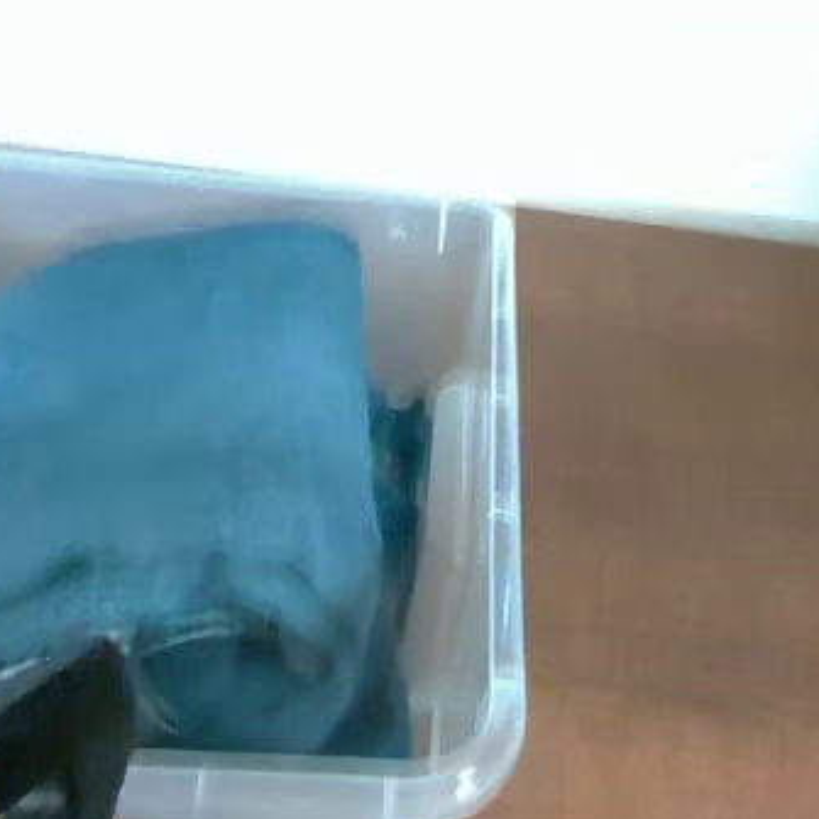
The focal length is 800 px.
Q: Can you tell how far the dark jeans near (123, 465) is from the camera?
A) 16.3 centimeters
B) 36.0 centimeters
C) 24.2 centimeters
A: C)
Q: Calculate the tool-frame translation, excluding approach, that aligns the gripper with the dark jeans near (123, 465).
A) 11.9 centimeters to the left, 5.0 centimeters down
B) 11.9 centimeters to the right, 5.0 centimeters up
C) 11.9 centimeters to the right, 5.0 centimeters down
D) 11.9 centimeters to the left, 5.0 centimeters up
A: A)
